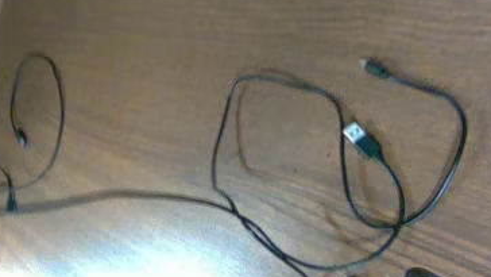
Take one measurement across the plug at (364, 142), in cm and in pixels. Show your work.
Real span ≈ 3.7 cm
Endpoints: (347, 126), (381, 159)
Span in pixels = √((381 − 347)² + (159 − 126)²) = 47 px
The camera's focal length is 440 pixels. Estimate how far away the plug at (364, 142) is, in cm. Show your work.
Depth = focal length × real span ÷ span in pixels = 440 × 3.7 ÷ 47 = 34.6 cm
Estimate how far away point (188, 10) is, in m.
0.523
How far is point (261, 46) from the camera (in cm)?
44.0
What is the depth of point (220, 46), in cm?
47.8
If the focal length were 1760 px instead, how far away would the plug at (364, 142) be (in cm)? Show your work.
Depth = focal length × real span ÷ span in pixels = 1760 × 3.7 ÷ 47 = 138.6 cm
